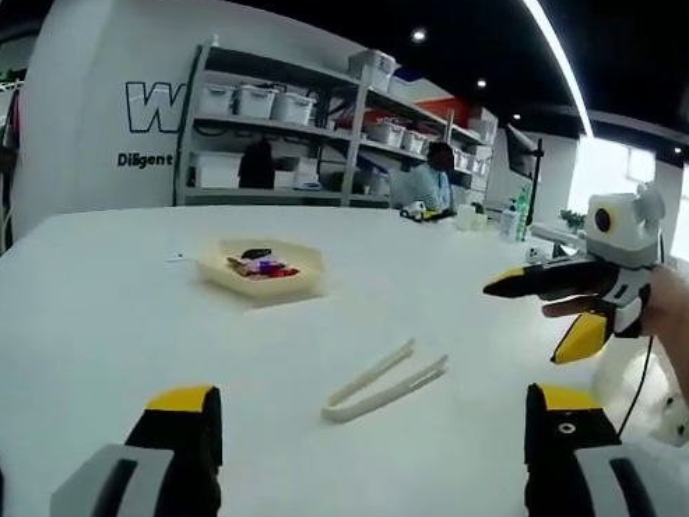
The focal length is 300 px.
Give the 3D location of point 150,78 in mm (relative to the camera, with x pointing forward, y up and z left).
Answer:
(1815, 1560, 1758)

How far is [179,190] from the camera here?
6.186 ft

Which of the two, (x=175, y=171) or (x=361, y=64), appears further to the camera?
(x=361, y=64)

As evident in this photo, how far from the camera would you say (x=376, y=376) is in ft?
0.869

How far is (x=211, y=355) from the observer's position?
257 millimetres

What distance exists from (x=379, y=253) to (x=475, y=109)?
4.944 meters

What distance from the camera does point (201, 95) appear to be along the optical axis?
1.762m

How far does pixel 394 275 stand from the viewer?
55.4 centimetres

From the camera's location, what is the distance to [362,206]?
325.3cm

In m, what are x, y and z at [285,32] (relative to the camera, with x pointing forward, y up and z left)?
(2.337, 2.303, 0.663)

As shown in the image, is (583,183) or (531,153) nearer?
(531,153)

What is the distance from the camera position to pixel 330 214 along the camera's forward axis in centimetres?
116.1

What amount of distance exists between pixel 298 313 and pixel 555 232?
10.901 feet

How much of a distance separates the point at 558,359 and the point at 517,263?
2.536 feet

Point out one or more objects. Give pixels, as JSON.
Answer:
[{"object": "white table", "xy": [85, 330]}]

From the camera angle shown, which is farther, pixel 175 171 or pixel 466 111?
pixel 466 111

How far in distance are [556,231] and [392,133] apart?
2.189m

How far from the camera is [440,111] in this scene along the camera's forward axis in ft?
12.964
